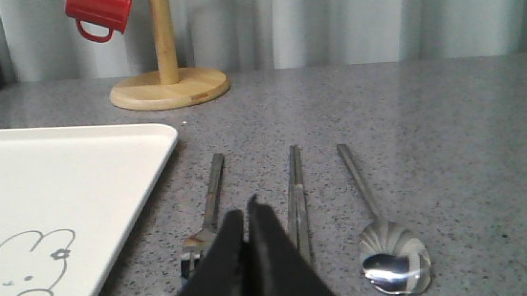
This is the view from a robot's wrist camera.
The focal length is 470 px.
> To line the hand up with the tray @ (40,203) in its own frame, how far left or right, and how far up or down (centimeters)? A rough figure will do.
left: 15 and down: 12
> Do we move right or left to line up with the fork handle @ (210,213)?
left
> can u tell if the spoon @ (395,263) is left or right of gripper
right
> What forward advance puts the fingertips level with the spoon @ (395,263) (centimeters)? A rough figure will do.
11
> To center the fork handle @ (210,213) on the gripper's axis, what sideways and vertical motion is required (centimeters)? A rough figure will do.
left: 2 and down: 11
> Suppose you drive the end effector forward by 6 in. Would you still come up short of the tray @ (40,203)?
Yes
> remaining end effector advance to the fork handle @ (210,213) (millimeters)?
179
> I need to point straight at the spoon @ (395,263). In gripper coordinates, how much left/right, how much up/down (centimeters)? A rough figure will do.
right: 8 and down: 9
